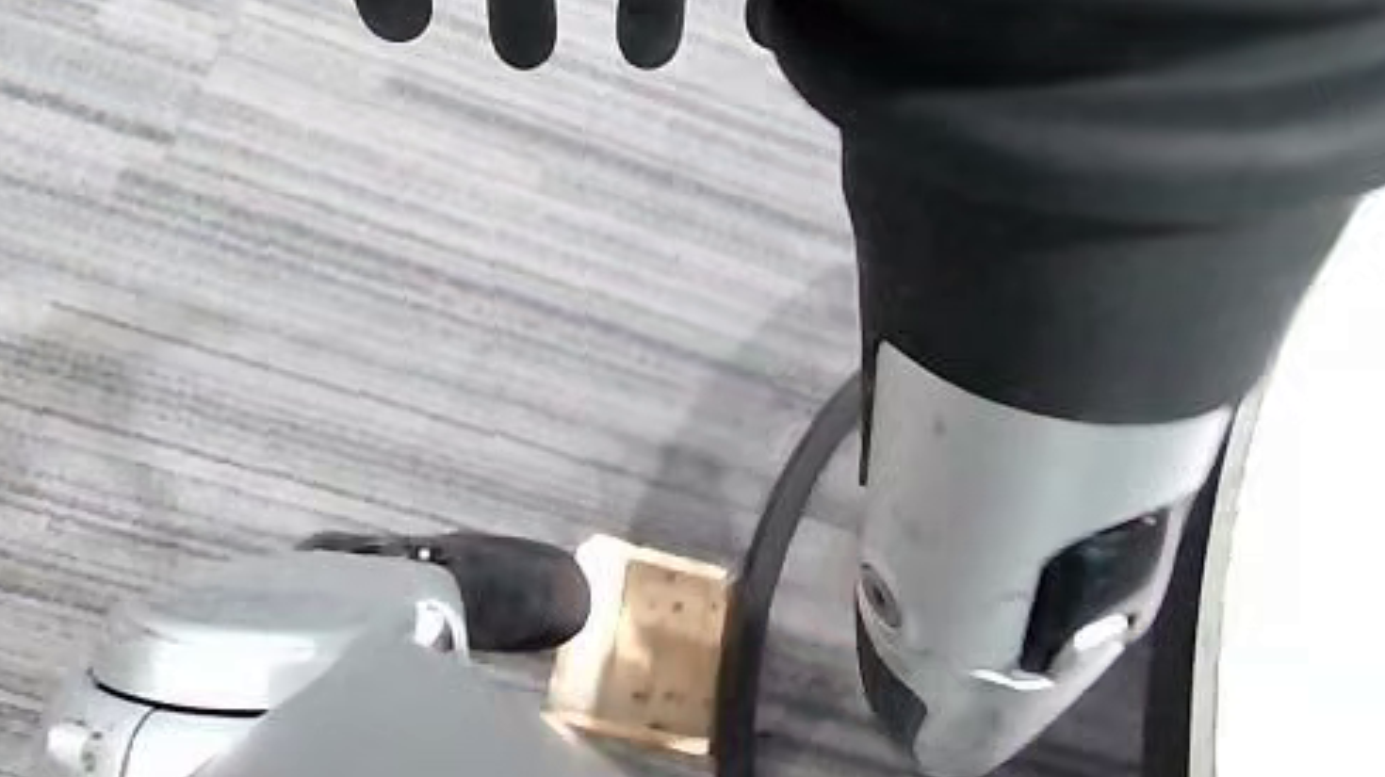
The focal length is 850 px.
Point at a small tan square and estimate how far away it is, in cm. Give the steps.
Pixel: (637, 676)
Endpoints: (584, 631), (719, 660)
Apparent size = sqrt((719 - 584)^2 + (660 - 631)^2) = 138 px
Physical size ≈ 8.9 cm
Distance from the camera = focal length * physical size / apparent size = 850 * 8.9 / 138 = 54.8 cm
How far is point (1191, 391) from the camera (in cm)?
6.9
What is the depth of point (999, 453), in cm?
7.5
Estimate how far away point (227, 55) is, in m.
0.614
